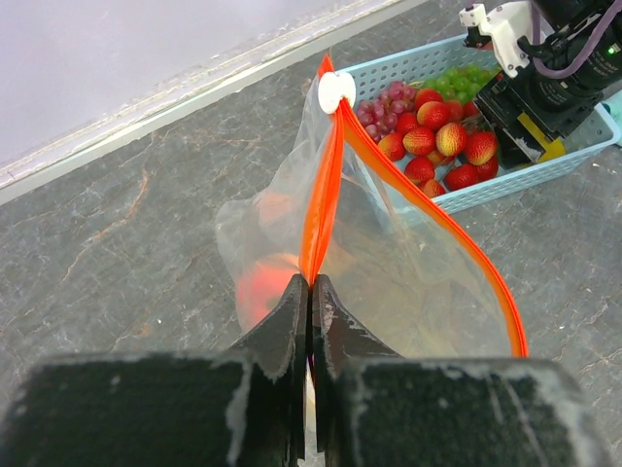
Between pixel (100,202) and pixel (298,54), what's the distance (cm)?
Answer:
37.0 cm
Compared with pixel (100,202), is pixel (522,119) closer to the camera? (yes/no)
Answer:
yes
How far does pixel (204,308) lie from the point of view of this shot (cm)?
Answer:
45.4 cm
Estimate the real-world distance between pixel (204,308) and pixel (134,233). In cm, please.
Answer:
14.4 cm
